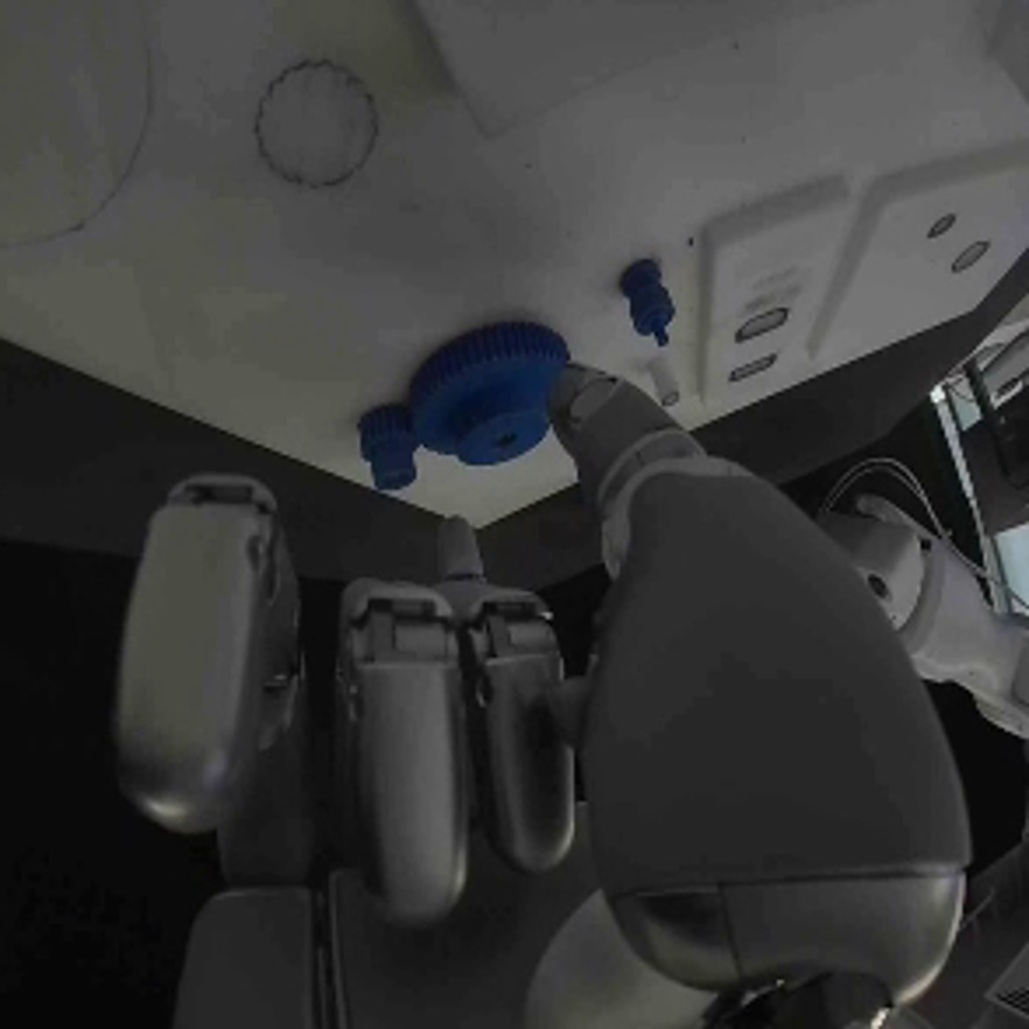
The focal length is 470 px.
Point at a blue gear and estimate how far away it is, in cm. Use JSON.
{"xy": [477, 397], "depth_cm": 14.9}
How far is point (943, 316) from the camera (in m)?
0.235
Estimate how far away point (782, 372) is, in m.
0.245
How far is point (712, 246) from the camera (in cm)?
13.1
